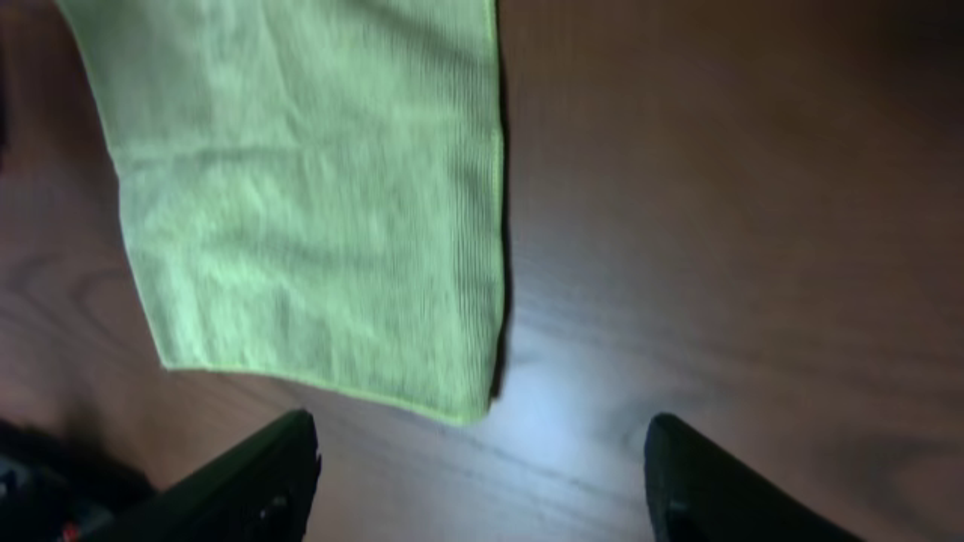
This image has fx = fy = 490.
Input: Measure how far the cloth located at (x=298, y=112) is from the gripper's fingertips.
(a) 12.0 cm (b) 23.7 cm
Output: b
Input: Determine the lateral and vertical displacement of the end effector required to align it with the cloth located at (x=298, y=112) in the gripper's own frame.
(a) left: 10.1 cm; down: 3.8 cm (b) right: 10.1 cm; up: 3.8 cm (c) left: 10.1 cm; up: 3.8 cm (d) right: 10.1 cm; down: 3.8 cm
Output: c
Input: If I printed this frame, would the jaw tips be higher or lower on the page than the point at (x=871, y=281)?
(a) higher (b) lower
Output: b
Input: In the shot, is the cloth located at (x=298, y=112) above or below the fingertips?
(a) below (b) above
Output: b
